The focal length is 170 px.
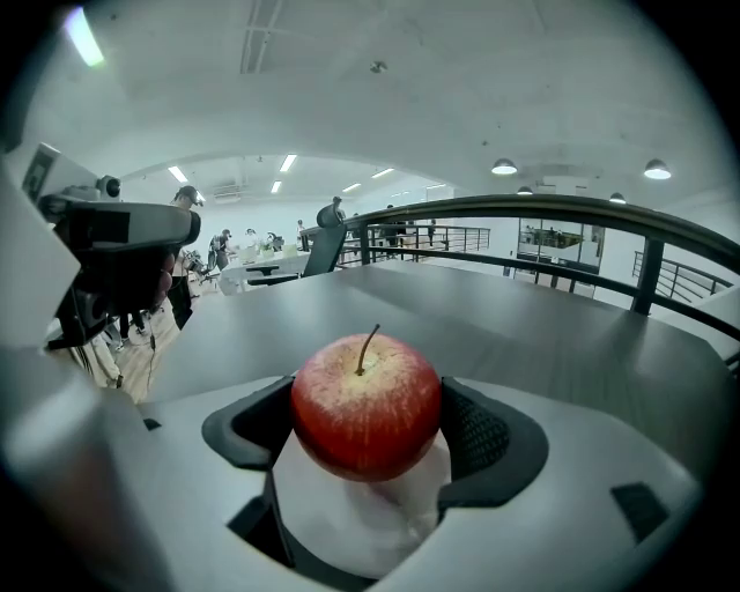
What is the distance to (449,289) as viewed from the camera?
16.39 inches

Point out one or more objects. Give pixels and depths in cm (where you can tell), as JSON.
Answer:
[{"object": "small white plate", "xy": [360, 526]}, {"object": "red apple", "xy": [367, 406], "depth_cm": 6.7}]

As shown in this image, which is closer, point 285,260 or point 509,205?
point 509,205

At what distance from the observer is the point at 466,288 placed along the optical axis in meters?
0.416

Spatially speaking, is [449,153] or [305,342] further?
[449,153]

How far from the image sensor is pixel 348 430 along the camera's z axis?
61mm

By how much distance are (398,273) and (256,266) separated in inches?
46.09

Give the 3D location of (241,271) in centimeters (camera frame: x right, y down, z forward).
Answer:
(-100.2, -17.4, 118.2)

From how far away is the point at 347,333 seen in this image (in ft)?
0.865

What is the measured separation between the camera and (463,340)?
223 millimetres

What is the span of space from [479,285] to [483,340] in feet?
0.890

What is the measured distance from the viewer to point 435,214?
0.718 metres

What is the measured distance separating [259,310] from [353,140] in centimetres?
320.0

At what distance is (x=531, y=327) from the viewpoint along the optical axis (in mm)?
223

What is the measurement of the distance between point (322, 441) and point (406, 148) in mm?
4110

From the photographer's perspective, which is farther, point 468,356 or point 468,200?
point 468,200

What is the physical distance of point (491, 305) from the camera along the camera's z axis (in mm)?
313

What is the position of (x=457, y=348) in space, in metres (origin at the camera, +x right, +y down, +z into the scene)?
(0.114, 0.072, 0.208)
